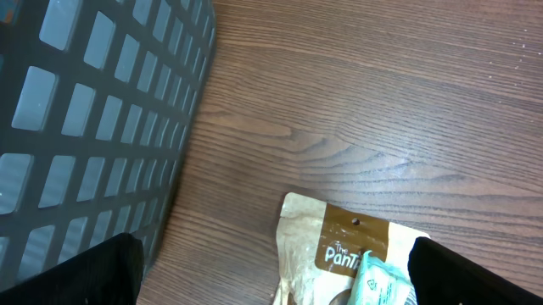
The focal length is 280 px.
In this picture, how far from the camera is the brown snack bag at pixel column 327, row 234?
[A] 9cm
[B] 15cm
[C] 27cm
[C] 27cm
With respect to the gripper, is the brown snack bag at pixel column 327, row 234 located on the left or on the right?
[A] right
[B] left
[A] right
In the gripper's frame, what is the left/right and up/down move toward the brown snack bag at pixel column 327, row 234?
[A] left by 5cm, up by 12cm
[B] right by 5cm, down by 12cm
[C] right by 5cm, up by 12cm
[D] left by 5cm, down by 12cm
[B] right by 5cm, down by 12cm
